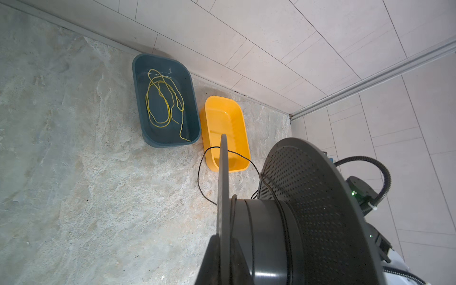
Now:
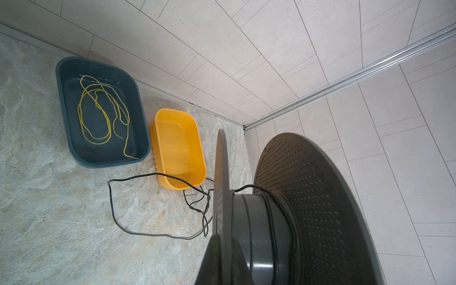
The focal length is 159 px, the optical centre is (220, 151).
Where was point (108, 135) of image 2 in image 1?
[168, 119]
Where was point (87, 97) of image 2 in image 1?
[153, 87]
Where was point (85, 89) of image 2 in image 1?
[151, 81]
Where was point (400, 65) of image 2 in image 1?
out of view
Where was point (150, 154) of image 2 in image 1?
[200, 138]
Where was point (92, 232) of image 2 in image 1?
[156, 199]
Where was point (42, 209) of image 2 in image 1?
[123, 176]
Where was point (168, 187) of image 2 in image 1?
[215, 170]
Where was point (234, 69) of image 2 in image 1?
[283, 52]
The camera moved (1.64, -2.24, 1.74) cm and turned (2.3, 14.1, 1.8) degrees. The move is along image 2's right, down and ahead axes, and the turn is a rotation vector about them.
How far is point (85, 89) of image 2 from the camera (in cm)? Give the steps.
Same point in image 1: (151, 81)
Lens distortion: small
With the camera's turn undone = (151, 81) rotated by (-2.3, -14.1, -1.8) degrees = (97, 81)
Parallax in x = 97 - 85 = 12 px
Pixels from centre = 97 - 220 = -123 px
Depth = (focal length · move right - pixels from centre · move ahead) / parallax = (159 · 1.64 - (-123) · 1.74) / 12 = (260.76 - (-214.02)) / 12 = 474.78 / 12 = 39.6 cm
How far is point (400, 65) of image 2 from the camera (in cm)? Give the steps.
Same point in image 1: out of view, so can't triangulate
Depth by eye ≈ 60.7 cm
